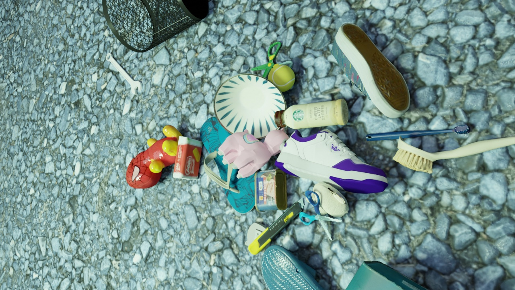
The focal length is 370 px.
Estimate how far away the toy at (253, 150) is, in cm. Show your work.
Opposite edges: (237, 177), (287, 135)
Actual size parallel to the image plane ≈ 15.6 cm
Size in pixels = √((287 - 237)² + (177 - 135)²) = 65 px
Depth = focal length × actual size / size in pixels = 370 × 15.6 / 65 = 88.8 cm
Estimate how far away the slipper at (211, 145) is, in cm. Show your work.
Opposite edges: (203, 123), (252, 208)
Actual size parallel to the image plane ≈ 25.4 cm
Size in pixels = √((252 - 203)² + (208 - 123)²) = 98 px
Depth = focal length × actual size / size in pixels = 370 × 25.4 / 98 = 95.9 cm
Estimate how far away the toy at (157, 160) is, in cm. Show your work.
Opposite edges: (178, 130), (130, 186)
Actual size parallel to the image plane ≈ 21.5 cm
Size in pixels = √((178 - 130)² + (186 - 130)²) = 74 px
Depth = focal length × actual size / size in pixels = 370 × 21.5 / 74 = 107.5 cm
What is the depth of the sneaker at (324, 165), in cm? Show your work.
Opposite edges: (279, 148), (387, 179)
Actual size parallel to the image plane ≈ 23.7 cm
Size in pixels = √((387 - 279)² + (179 - 148)²) = 112 px
Depth = focal length × actual size / size in pixels = 370 × 23.7 / 112 = 78.3 cm
